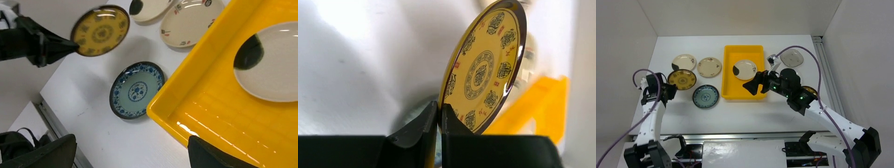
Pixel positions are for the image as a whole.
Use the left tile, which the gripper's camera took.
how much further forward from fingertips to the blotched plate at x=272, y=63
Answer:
208 mm
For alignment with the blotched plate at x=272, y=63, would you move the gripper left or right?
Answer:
right
